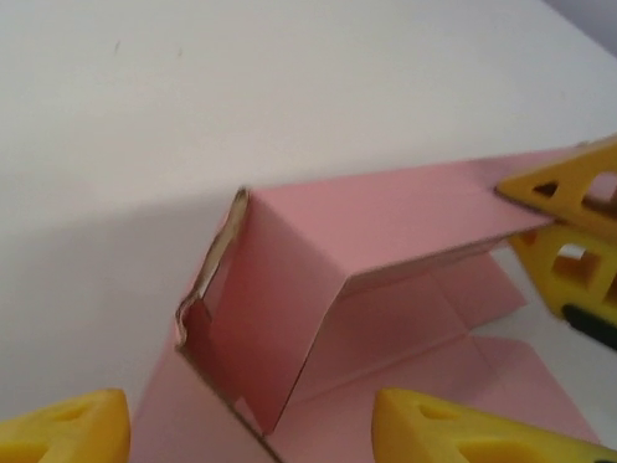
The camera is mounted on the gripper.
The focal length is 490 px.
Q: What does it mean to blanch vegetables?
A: Boil briefly, then chill in ice water
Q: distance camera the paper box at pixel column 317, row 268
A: 9 cm
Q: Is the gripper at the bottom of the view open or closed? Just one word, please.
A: Open
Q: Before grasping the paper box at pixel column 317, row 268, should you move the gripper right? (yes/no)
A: Yes
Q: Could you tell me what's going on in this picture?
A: A pink cardboard box, partly folded with its flaps open, sits on a pale surface with yellow gripper parts around the edges of the view.
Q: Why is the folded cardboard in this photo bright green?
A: It isn't green; the cardboard is pink.
